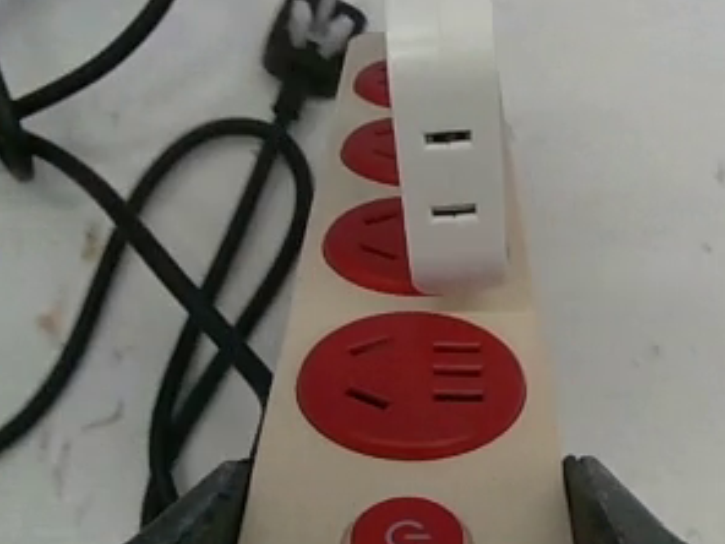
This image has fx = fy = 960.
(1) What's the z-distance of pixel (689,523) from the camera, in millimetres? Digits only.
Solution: 322
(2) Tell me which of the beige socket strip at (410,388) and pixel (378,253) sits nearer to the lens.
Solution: beige socket strip at (410,388)
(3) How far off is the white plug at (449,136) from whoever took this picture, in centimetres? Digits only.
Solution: 14.5
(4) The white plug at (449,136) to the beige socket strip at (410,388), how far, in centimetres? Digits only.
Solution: 3.8
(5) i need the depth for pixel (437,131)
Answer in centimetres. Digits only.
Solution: 14.4
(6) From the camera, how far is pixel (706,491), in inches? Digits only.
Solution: 12.8
